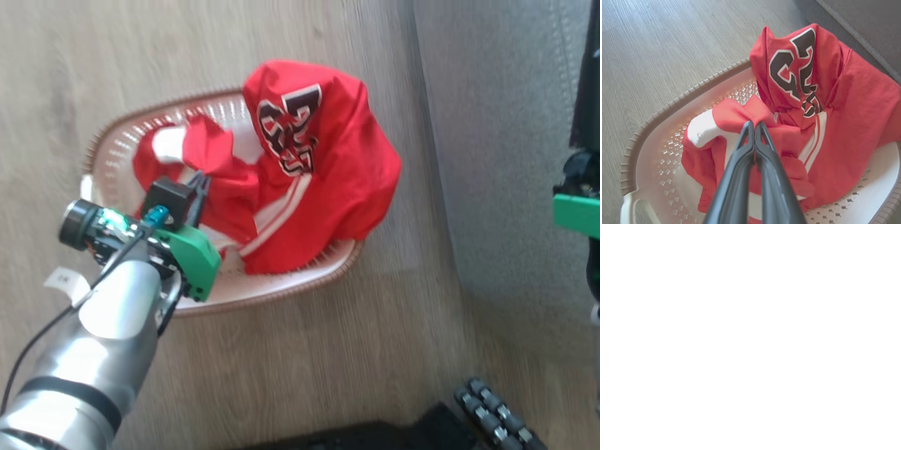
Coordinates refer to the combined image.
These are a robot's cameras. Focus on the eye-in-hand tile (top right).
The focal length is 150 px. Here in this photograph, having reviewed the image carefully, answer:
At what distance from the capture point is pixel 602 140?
309 millimetres

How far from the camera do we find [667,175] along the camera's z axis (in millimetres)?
202

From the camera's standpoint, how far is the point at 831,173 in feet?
0.706

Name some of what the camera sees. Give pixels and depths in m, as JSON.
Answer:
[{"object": "clothing", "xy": [840, 124], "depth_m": 0.199}, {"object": "basket", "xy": [654, 118], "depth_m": 0.164}, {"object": "floor", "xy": [623, 47], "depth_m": 0.374}]

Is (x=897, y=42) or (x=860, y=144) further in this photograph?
(x=897, y=42)

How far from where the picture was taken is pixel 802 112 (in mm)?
203

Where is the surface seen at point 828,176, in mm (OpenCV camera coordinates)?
(112, 94, 217)

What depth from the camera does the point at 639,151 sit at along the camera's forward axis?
16.3 centimetres

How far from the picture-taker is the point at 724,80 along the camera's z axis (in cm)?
19.0

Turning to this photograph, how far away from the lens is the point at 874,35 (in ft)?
0.769

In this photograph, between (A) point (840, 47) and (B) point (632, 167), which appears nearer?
(B) point (632, 167)

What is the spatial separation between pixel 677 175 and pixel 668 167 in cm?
2.6

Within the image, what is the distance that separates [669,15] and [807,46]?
41.6 centimetres

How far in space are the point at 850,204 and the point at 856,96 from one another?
0.452 ft

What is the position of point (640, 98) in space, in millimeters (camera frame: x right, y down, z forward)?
(-241, -29, 336)

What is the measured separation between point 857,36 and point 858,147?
20.5cm

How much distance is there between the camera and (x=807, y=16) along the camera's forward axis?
1.135ft

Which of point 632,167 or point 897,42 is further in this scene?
point 897,42
